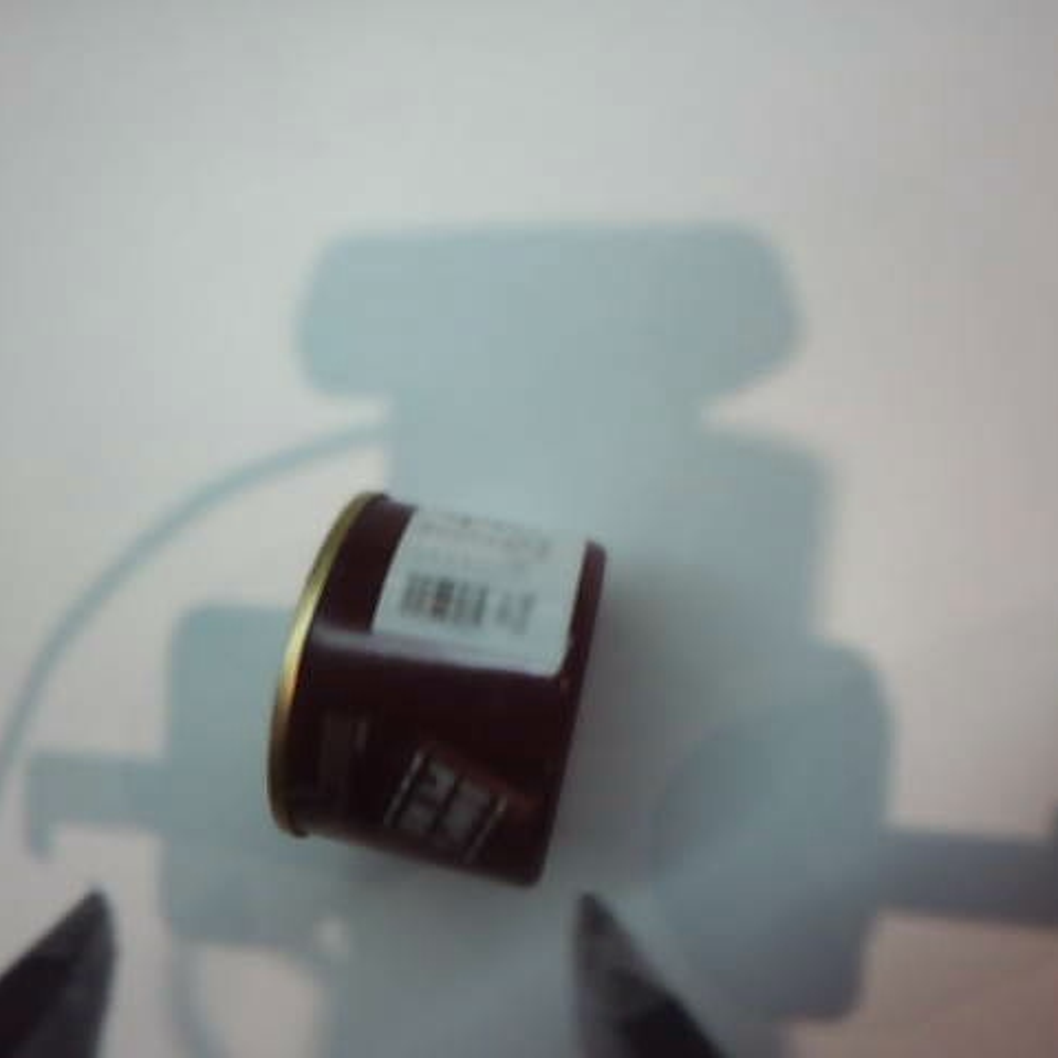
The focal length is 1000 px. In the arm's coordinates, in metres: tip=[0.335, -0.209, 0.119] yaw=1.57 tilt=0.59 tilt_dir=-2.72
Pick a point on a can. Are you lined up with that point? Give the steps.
Can: pixel (435, 655)
Going straight down, the gripper lands at: (436, 833)
Offset right in the image ≈ 0.001 m
Offset up in the image ≈ 0.024 m
Image right, in the arm's axes = (cos(yaw), sin(yaw)) = (cos(1.57), sin(1.57)) = (0.001, 1.000)
Image up, in the arm's axes = (-sin(yaw), cos(yaw)) = (-1.000, 0.001)
Move = offset right × image right + offset up × image up = 0.001 × (0.001, 1.000) + 0.024 × (-1.000, 0.001) = (-0.024, 0.001) m
Target = tip + move = (0.335, -0.209) + (-0.024, 0.001) = (0.311, -0.208) m
Distance to move = √((-0.024)² + 0.001²) = 0.024 m
Lined up (within 0.02 m)? 0.024 ≥ 0.02, so no
